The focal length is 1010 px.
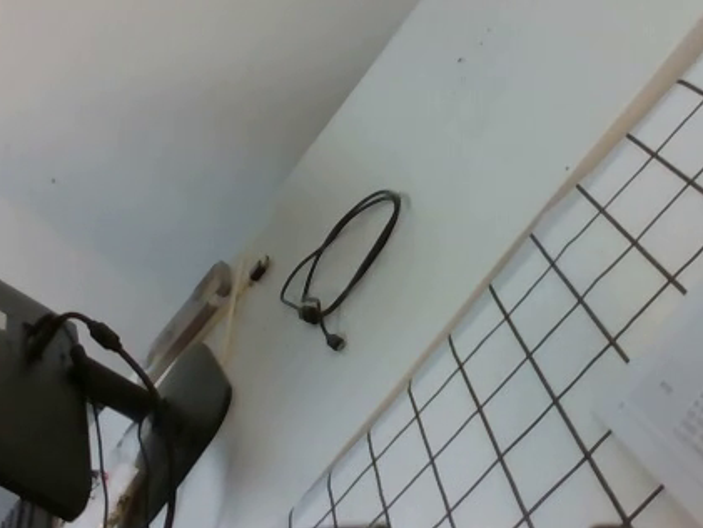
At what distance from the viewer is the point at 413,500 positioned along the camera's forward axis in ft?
1.779

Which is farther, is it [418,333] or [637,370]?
[418,333]

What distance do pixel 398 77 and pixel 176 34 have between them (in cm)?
26.9

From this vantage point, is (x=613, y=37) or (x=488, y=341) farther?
(x=613, y=37)

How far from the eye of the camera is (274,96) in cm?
121.0

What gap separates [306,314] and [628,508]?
1.547 feet

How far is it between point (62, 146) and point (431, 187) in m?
0.561

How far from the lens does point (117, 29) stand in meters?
1.153

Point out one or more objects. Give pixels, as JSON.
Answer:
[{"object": "black cable", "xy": [341, 263]}]

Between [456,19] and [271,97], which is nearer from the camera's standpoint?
[456,19]

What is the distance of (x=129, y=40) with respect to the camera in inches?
45.67

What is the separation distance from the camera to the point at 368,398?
667 millimetres

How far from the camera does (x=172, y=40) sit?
1.167 metres

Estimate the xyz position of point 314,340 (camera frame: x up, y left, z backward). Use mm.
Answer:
(-61, 30, -814)

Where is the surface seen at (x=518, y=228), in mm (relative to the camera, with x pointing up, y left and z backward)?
(23, -105, -633)

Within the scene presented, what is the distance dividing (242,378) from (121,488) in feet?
0.496

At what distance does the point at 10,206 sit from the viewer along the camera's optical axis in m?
1.217

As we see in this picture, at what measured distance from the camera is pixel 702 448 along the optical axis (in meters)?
0.373
